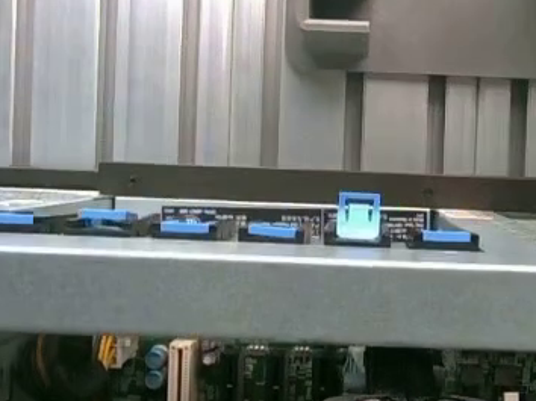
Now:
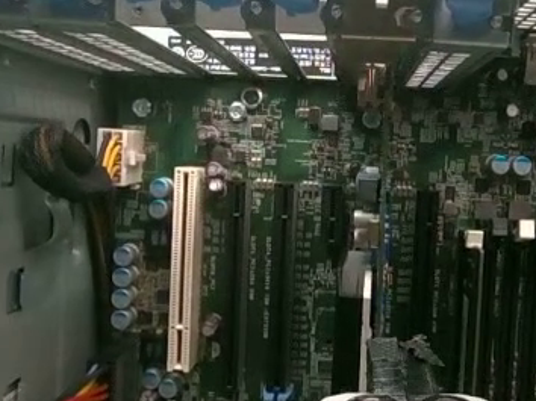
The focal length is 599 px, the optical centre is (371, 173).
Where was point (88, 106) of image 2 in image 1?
hidden
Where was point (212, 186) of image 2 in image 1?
[206, 361]
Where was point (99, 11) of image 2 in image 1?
hidden
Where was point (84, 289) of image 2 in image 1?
out of view
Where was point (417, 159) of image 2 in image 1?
hidden
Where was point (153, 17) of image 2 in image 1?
hidden
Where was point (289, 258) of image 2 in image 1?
out of view
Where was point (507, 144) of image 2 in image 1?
hidden
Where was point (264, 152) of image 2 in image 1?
hidden
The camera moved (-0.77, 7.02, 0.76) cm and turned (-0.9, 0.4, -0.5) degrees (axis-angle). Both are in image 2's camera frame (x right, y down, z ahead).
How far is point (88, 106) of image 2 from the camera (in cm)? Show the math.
Same point in image 1: hidden, so can't triangulate
Estimated depth ≈ 24.8 cm
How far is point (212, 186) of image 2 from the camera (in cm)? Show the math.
Same point in image 1: (206, 361)
Lens distortion: small
Corrected for the turn = (206, 361) rotated by (0.9, -0.4, 0.5) degrees = (201, 350)
Parallax in y = 350 − 186 = 164 px
Pixels from centre = 350 − 173 = 177 px
Depth = (focal length × move down − pixels from centre × move ahead) / parallax = (599 × 7.02 − 177 × 0.76) / 164 = (4204.98 − 134.52) / 164 = 4070.46 / 164 = 24.8 cm
